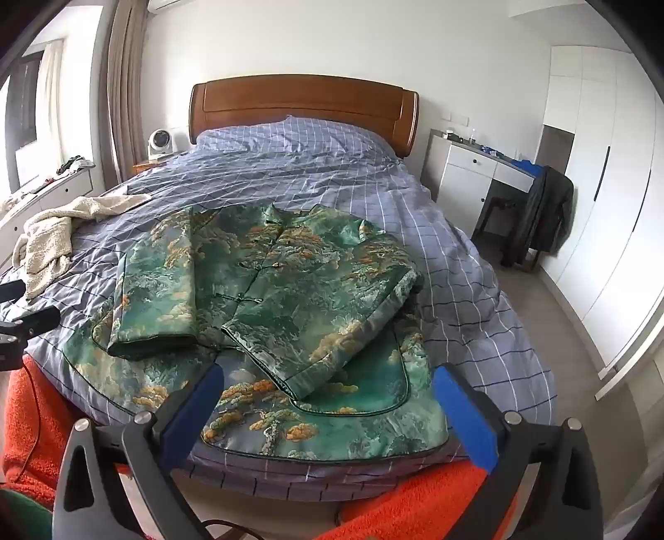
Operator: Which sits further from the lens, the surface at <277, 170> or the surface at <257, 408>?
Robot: The surface at <277, 170>
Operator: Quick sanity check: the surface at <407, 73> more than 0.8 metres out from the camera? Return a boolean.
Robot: True
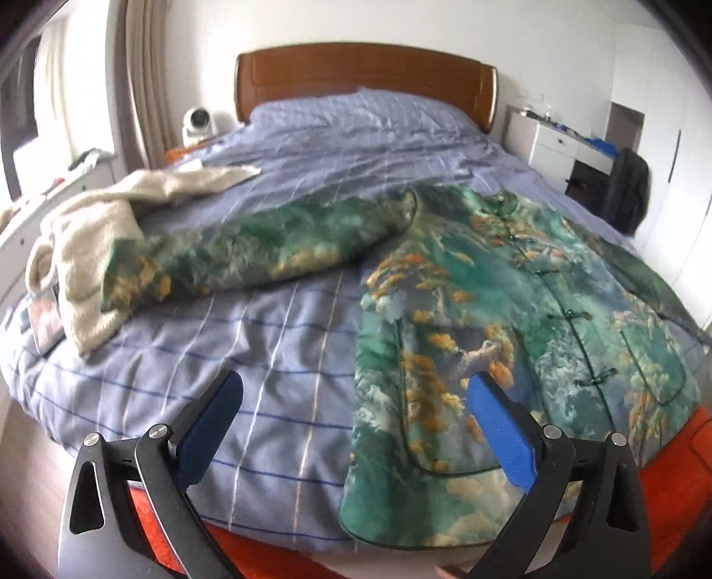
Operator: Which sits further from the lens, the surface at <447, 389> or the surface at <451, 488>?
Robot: The surface at <447, 389>
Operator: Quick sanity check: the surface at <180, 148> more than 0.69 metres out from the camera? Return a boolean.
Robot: True
